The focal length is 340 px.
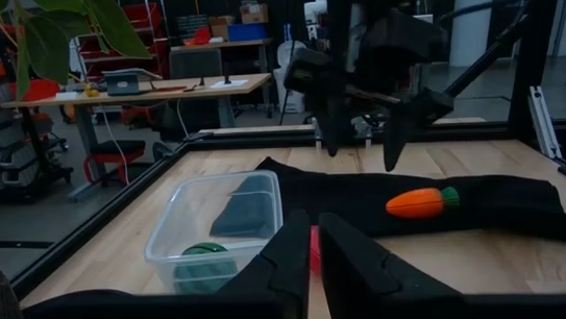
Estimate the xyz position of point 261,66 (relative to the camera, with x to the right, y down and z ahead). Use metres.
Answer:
(-0.326, -1.380, 5.060)

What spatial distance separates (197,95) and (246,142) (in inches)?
58.79

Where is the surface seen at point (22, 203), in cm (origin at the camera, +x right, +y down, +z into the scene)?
(-218.2, 37.1, 278.7)

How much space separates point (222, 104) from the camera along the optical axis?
2610 mm

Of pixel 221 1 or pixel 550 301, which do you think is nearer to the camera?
pixel 550 301

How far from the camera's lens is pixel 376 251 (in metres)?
0.075

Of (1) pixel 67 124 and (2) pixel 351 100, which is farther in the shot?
(1) pixel 67 124

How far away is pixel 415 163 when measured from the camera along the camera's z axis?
2.098 feet

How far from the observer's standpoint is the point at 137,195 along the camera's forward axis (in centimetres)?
61.0

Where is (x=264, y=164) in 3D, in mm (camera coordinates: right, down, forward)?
(-35, 9, 636)

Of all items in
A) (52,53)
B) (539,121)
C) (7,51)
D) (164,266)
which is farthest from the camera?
(7,51)

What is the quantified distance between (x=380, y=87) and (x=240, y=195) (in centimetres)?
22.1

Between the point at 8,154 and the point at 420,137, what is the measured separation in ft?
10.386

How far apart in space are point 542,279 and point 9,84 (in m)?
3.366

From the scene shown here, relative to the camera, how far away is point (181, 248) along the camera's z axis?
398 millimetres

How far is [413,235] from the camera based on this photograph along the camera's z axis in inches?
16.58

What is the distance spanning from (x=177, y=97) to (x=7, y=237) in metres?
1.544

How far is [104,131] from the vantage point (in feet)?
11.581

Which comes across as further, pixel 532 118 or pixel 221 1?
pixel 221 1

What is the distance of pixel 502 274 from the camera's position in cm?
34.3

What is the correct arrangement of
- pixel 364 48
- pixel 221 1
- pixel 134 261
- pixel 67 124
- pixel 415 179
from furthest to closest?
1. pixel 221 1
2. pixel 67 124
3. pixel 415 179
4. pixel 134 261
5. pixel 364 48

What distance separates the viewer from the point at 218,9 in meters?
5.144

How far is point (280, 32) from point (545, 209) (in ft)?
16.852
